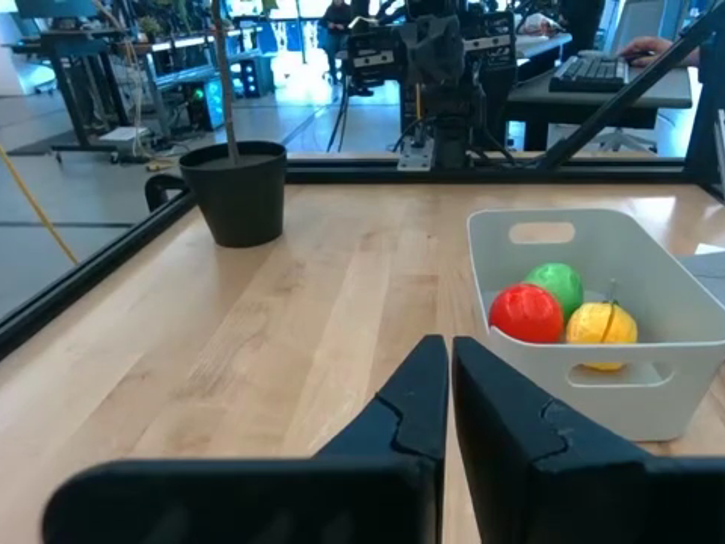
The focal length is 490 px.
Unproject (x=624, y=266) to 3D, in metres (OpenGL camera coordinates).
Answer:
(0.222, 0.005, -0.393)

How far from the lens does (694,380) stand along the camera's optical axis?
0.255 meters

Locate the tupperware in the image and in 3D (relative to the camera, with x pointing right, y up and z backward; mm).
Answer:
[645, 316], at (219, -34, -357)

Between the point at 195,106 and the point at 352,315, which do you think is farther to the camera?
the point at 195,106

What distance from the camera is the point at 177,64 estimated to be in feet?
16.406

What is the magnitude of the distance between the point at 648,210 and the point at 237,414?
551mm

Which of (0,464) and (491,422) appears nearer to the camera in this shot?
(491,422)

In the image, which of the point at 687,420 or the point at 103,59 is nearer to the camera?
the point at 687,420

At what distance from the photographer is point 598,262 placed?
0.421 metres

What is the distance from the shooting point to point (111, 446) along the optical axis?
0.330m

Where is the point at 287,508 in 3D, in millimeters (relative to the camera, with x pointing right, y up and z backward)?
(-5, -18, -37)

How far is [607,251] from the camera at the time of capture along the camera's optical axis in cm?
41.2

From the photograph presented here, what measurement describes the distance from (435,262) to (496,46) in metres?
0.243

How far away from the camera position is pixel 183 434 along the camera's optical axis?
13.11 inches

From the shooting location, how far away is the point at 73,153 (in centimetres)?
462.6

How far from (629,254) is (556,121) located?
0.729 meters

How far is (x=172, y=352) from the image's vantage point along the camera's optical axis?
1.357ft

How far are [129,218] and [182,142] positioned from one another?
1.749 metres
